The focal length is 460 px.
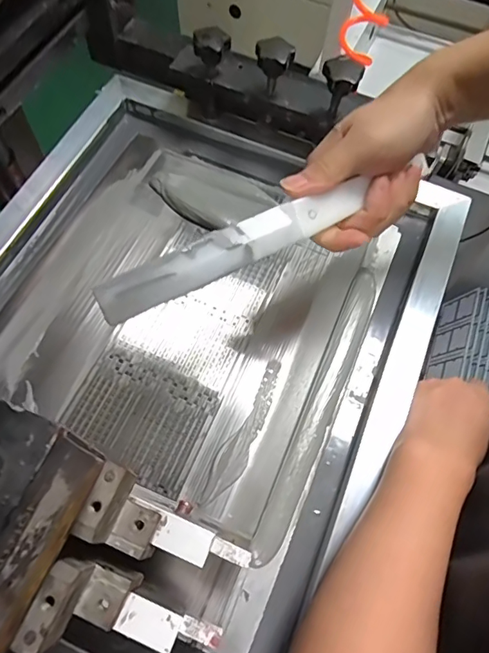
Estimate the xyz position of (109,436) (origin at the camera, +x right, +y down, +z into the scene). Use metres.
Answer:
(-0.111, 0.091, 0.379)

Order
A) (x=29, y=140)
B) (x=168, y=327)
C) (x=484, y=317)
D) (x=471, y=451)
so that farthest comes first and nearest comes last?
(x=484, y=317) > (x=29, y=140) > (x=168, y=327) > (x=471, y=451)

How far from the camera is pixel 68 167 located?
489 millimetres

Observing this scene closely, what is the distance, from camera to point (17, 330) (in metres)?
0.415

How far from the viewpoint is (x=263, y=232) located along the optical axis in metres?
0.293

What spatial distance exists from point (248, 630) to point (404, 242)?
37.4 cm

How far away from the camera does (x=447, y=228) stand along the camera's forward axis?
46.4 centimetres

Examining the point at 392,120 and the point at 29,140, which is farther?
the point at 29,140

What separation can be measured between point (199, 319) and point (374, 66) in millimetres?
1060

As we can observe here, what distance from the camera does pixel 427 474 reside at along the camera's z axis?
32.1cm

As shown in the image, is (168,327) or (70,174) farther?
(70,174)

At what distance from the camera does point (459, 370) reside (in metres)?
0.962

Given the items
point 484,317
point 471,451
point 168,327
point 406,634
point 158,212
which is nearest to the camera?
point 406,634

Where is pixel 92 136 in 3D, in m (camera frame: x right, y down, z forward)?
(-0.164, -0.205, 0.501)

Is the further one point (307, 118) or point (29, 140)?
point (29, 140)

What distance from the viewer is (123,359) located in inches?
16.06

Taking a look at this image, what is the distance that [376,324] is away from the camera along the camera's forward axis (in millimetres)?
428

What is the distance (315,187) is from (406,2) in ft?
3.301

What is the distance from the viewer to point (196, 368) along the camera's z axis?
0.409 metres

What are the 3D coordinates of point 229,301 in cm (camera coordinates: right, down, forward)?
(-1.4, -2.4, 43.5)

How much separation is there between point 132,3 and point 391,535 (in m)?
0.573

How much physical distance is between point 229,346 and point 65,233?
20.6cm

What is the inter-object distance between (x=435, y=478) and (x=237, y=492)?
0.148m
